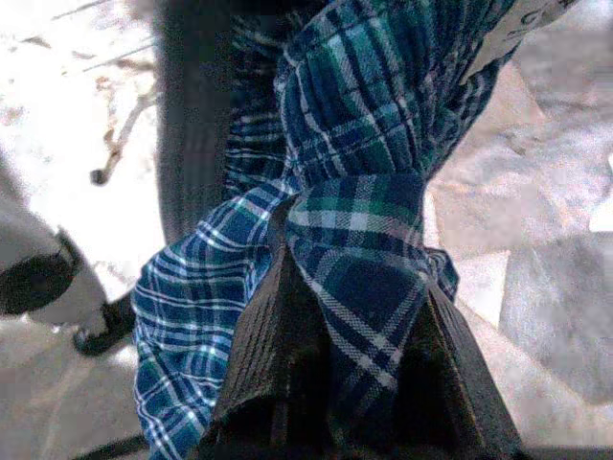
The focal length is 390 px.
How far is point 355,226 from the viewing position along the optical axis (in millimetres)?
65

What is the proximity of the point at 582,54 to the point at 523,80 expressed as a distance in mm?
191

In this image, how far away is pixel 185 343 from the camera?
0.420ft

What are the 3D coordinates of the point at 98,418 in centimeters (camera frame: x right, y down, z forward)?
(-35.9, 33.4, 67.1)

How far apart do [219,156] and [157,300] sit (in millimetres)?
53

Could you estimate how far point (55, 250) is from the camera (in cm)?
40.1

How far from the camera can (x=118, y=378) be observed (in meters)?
0.690

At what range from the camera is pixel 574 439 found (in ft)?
2.101

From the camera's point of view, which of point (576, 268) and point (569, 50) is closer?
point (576, 268)

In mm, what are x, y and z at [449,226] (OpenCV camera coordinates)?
(296, 3, 802)

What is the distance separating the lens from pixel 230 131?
5.29 inches

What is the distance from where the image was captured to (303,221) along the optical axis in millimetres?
71

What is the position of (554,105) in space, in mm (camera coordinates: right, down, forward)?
(597, -287, 933)

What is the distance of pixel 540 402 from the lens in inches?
26.14

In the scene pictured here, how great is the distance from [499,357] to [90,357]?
0.741 metres

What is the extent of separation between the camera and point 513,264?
2.521ft

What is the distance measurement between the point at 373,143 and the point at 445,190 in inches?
32.43

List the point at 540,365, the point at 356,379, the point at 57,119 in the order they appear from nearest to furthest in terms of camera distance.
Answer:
the point at 356,379 → the point at 540,365 → the point at 57,119

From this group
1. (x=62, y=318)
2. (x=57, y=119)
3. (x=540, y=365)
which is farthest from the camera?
(x=57, y=119)

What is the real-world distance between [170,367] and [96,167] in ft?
2.844

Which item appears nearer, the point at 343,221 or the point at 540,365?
the point at 343,221
